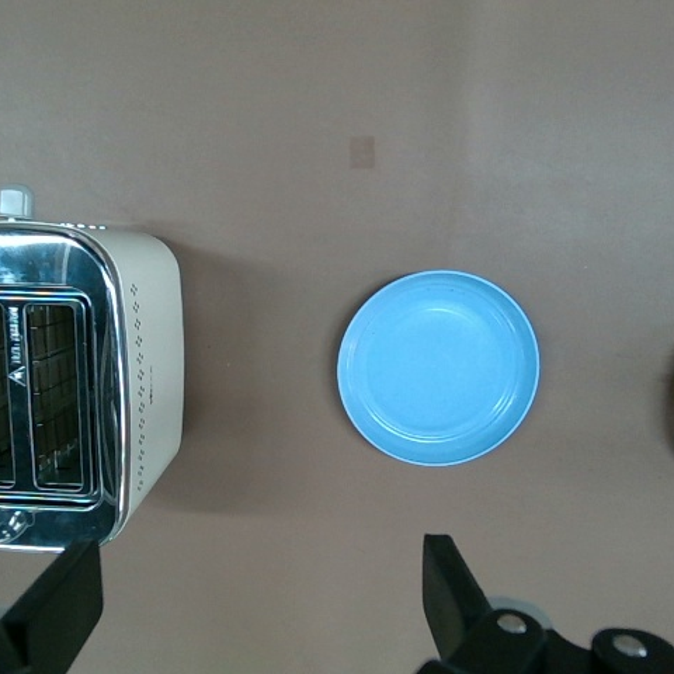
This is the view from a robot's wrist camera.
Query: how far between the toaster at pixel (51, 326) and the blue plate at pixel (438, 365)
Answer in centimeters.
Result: 36.0 centimeters
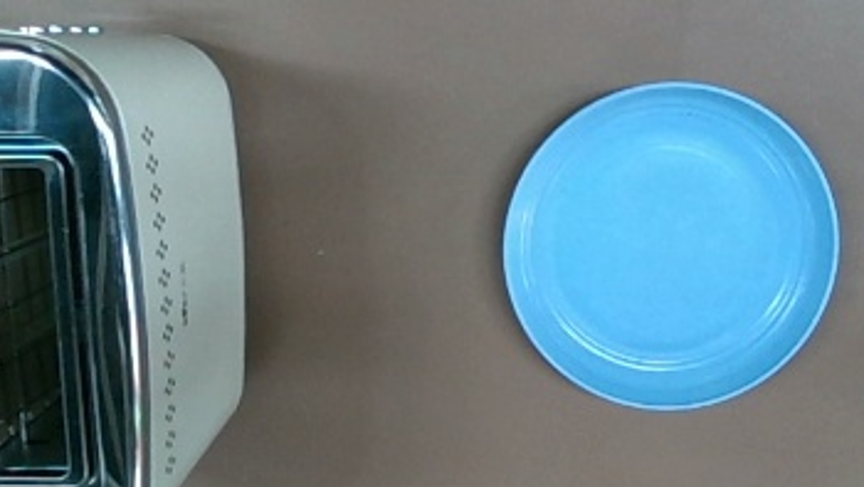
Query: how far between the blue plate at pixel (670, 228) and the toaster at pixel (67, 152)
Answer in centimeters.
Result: 33.8 centimeters
